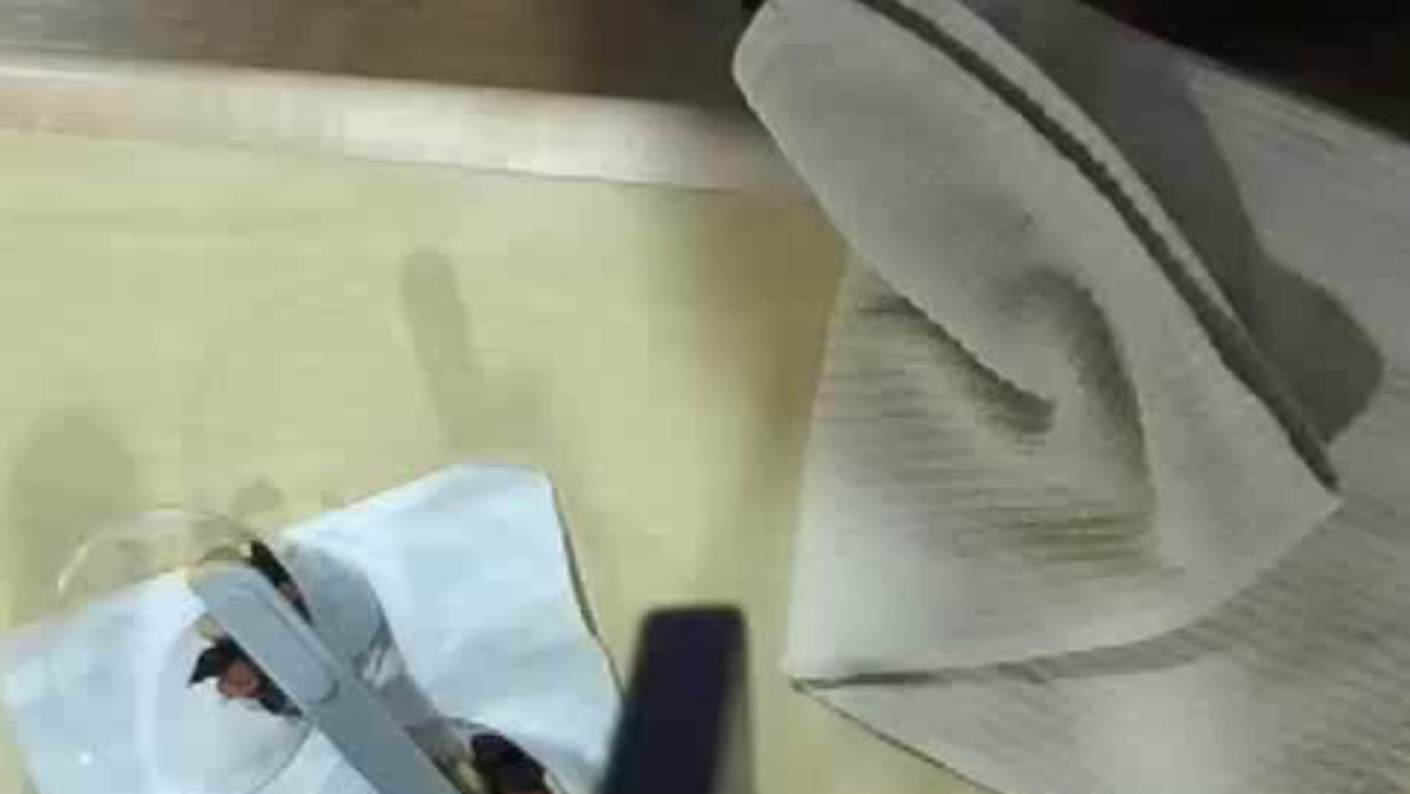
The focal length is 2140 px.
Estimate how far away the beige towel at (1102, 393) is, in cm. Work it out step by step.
Real span ≈ 21.3 cm
Opposite edges: (932, 755), (1250, 82)
Span in the image = √((1250 - 932)² + (755 - 82)²) = 744 px
Depth = focal length × real span / span in the image = 2140 × 21.3 / 744 = 61.3 cm
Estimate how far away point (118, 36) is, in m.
1.563
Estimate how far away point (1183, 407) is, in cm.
57.1
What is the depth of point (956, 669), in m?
0.614
